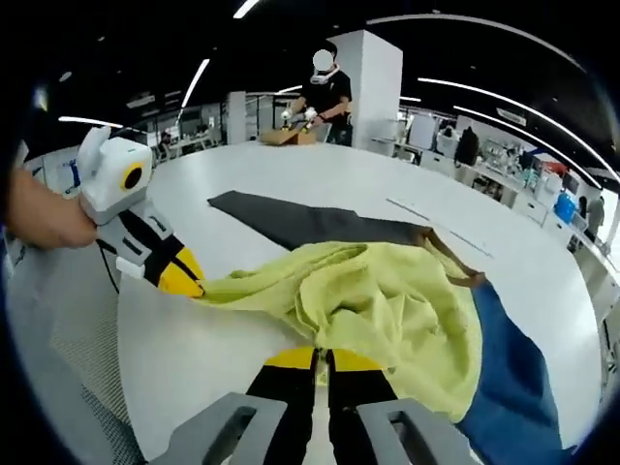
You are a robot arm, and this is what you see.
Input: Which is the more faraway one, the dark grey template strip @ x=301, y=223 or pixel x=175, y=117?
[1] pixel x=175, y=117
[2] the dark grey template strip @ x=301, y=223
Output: 1
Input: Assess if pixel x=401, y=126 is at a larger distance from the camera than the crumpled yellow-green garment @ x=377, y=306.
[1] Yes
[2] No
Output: 1
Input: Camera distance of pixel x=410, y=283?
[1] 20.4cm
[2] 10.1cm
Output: 1
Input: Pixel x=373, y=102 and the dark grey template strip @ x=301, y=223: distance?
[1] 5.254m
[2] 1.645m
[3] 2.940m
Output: 3
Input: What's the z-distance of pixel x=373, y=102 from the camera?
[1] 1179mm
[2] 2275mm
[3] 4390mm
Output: 2
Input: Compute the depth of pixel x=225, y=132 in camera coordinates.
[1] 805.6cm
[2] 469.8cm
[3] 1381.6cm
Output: 2
